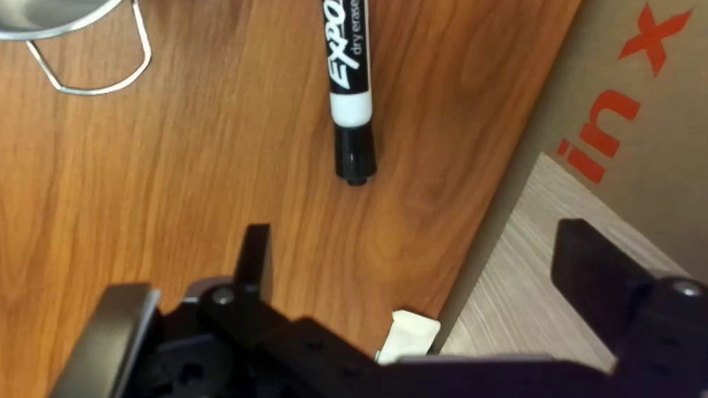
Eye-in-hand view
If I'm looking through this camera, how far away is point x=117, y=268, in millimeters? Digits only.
247
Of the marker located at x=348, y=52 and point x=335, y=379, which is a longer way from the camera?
marker located at x=348, y=52
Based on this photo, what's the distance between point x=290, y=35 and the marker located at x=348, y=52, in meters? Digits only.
0.026
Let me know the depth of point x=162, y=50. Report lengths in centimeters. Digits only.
20.2
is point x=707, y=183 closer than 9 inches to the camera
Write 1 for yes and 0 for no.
1
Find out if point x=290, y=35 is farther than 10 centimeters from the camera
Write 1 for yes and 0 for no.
1
